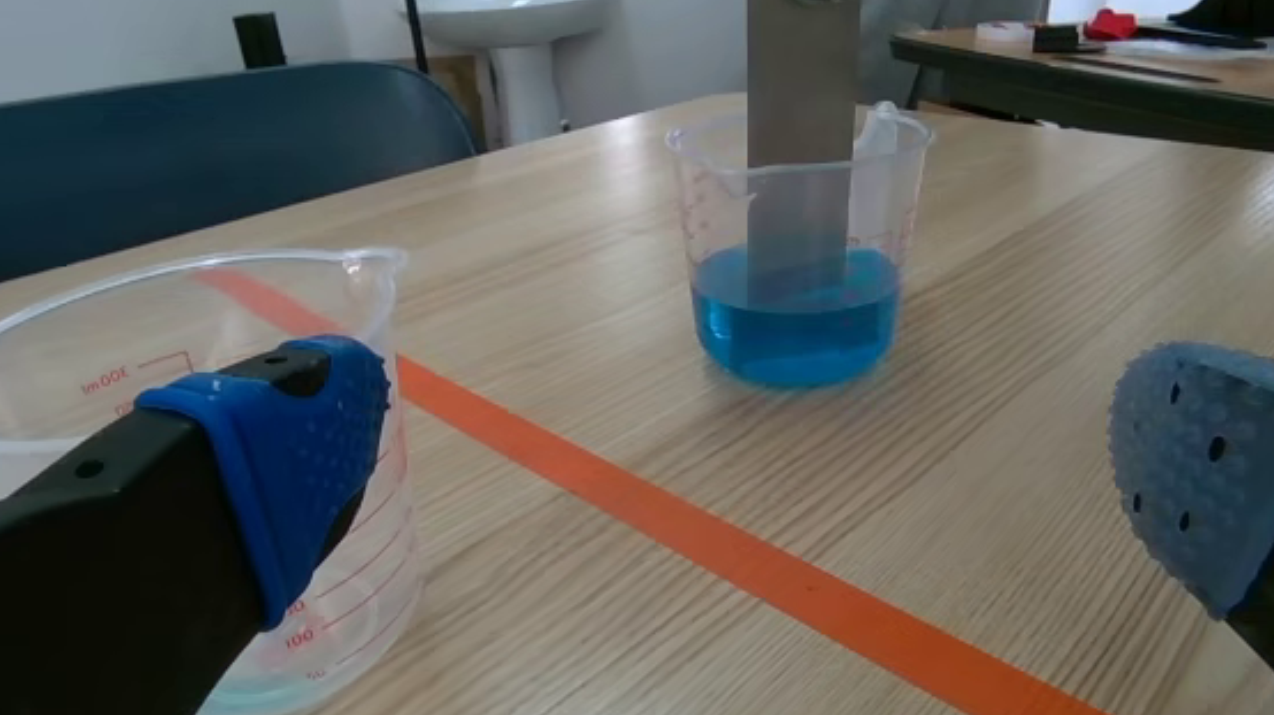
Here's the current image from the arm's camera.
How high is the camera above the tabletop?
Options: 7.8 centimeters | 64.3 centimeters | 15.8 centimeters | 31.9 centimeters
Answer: 15.8 centimeters
